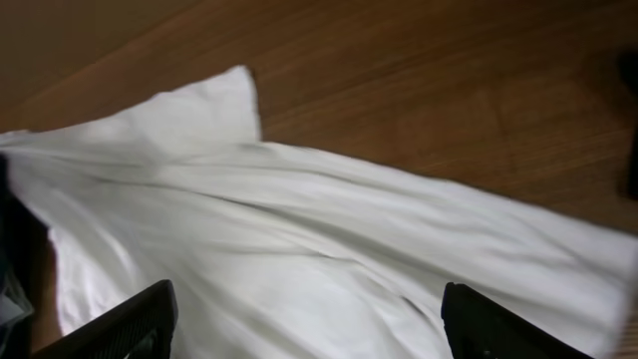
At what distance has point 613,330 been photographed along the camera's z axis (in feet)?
0.83

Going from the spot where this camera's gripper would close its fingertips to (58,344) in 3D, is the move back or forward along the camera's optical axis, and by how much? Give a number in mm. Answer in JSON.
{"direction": "back", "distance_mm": 36}

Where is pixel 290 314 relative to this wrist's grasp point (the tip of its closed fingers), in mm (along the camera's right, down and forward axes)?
(-27, 112, 254)

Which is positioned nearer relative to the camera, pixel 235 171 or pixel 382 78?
pixel 382 78

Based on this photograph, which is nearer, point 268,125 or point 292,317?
point 292,317

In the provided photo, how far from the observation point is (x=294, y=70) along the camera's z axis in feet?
1.33

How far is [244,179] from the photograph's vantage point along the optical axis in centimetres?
40.1

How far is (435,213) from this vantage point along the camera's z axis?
317mm

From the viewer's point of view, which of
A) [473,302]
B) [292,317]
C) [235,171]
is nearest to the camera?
[473,302]

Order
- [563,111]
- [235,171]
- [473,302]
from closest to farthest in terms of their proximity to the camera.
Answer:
1. [473,302]
2. [563,111]
3. [235,171]

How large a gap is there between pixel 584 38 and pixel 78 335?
0.41 m

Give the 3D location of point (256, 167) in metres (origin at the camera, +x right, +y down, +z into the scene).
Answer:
(-0.073, -0.014, 0.400)

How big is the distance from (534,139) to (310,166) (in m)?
0.22

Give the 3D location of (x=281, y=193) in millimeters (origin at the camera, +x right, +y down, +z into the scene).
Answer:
(-40, 18, 380)

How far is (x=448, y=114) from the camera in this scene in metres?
0.33

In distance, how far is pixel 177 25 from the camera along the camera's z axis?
0.50 metres

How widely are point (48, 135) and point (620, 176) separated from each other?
0.79m

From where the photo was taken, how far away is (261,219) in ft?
1.25

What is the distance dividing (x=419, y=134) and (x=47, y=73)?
0.64 meters

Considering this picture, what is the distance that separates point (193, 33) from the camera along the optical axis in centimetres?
48.4

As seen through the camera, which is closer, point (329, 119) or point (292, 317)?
point (292, 317)

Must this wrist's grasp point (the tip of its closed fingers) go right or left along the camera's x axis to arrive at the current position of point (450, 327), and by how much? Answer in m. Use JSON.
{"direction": "right", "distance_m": 0.038}

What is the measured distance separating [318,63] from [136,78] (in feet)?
1.02

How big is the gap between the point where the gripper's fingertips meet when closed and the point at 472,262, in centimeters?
25.2

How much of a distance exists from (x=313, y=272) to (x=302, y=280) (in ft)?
0.05

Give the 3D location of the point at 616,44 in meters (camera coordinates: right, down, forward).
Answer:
(0.271, -0.121, 0.290)

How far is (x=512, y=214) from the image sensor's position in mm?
293
